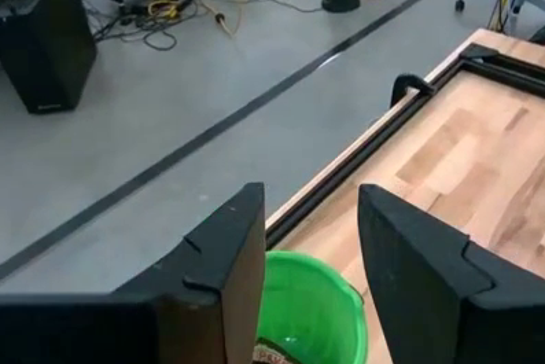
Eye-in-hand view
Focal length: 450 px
the green bucket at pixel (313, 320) depth from viewpoint (m): 0.494
Vertical direction from the gripper's centerline to the green bucket in wrist view: down
